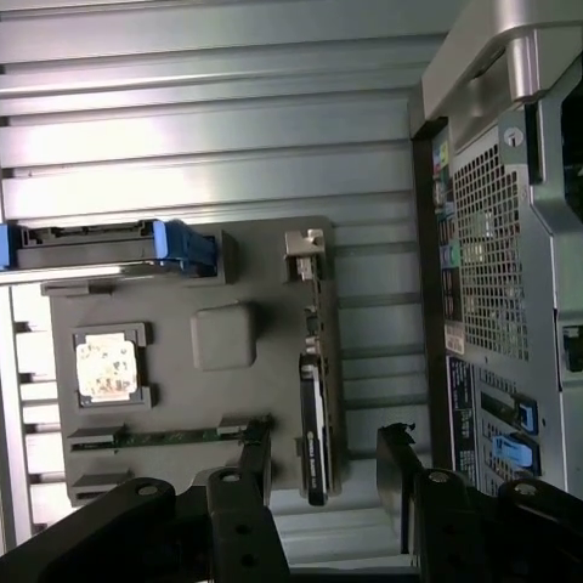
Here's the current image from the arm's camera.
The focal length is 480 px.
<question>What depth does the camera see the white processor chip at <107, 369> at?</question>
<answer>About 34.7 cm.</answer>
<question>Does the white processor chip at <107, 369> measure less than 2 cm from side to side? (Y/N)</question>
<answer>N.</answer>
